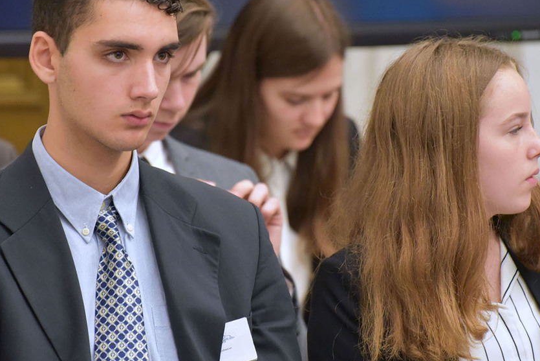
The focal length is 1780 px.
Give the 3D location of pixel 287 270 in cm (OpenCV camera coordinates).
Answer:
(6, 29, 579)

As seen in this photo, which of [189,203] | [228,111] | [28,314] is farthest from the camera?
[228,111]

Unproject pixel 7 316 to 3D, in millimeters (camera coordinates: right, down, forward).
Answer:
(-468, 242, 3179)

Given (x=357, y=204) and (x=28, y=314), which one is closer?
(x=28, y=314)

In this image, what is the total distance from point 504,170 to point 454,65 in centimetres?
28

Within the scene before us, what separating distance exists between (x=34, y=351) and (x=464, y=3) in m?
4.34

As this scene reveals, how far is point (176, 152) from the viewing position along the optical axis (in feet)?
18.0

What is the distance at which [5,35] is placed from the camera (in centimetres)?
648

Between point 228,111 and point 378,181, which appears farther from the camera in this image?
point 228,111

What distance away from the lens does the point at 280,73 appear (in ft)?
20.2

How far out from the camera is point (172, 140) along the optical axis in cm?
555

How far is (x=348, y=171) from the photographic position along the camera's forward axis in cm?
633

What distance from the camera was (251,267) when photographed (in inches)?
149

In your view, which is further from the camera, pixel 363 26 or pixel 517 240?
pixel 363 26

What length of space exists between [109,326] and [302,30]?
2815 mm

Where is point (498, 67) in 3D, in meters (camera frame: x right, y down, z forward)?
(0.54, -0.27, 4.20)

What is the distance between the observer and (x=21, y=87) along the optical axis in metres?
7.53

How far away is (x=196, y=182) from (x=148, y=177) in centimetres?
22

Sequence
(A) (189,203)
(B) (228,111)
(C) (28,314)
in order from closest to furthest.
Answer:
(C) (28,314)
(A) (189,203)
(B) (228,111)

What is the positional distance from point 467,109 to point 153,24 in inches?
36.6

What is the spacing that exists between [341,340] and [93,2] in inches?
43.9

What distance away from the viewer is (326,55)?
6092 millimetres

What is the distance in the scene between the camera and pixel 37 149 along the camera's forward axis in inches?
140
